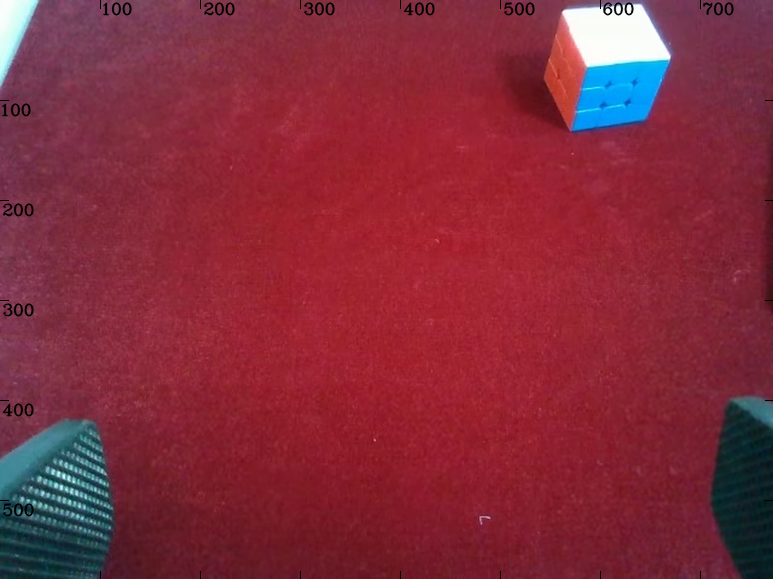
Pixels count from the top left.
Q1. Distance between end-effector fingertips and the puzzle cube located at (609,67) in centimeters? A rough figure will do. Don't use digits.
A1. forty centimetres

